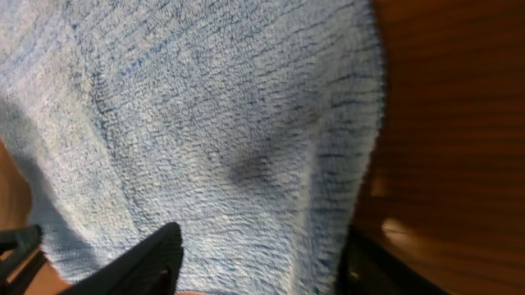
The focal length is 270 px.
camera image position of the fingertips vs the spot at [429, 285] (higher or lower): higher
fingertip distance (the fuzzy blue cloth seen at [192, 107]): 0.063 metres
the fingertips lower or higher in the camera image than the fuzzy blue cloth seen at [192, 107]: lower
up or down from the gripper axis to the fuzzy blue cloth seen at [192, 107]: up
